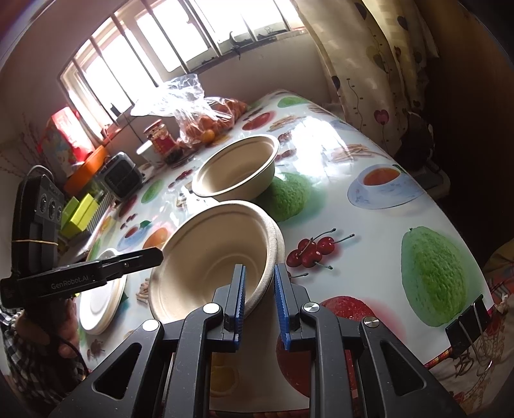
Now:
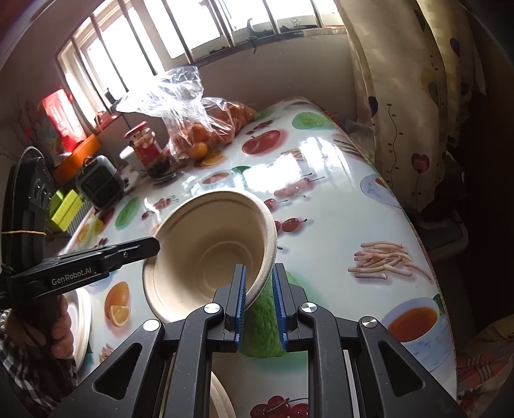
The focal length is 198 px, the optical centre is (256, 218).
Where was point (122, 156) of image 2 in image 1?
[139, 152]
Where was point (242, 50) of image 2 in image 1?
[229, 58]
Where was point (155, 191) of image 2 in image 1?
[174, 170]
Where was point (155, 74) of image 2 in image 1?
[157, 86]
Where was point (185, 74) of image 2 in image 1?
[188, 81]
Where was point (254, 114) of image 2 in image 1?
[246, 107]
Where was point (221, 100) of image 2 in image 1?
[219, 98]
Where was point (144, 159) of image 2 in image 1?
[162, 149]
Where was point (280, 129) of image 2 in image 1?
[269, 111]
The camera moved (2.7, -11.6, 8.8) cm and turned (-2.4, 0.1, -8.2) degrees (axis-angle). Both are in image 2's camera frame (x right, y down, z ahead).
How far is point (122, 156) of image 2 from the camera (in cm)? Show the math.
In image 1: (139, 152)
Lens distortion: too large to triangulate
Estimated depth ~ 43.4 cm
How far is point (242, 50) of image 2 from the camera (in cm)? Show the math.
In image 1: (229, 58)
Lens distortion: too large to triangulate
Estimated depth ~ 42.7 cm
